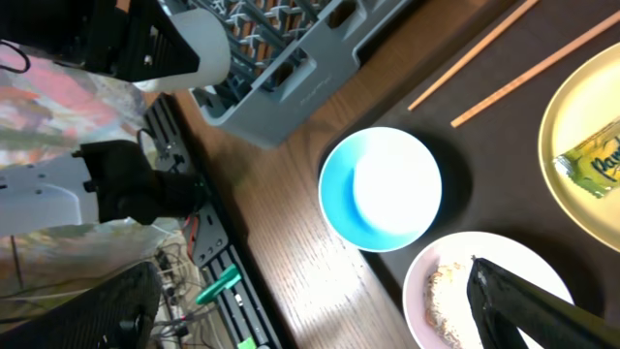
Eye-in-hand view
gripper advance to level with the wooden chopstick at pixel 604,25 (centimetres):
22.8
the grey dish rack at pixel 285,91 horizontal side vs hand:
left
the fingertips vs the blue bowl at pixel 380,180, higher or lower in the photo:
lower
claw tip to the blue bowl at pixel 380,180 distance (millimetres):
260
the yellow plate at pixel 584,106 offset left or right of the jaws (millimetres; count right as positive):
237
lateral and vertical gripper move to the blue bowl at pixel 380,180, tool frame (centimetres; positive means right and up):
7.8, -7.8
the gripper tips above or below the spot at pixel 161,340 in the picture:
above
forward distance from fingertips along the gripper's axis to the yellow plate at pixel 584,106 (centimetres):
19.7
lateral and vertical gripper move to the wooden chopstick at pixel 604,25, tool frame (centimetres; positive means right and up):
25.4, 7.5
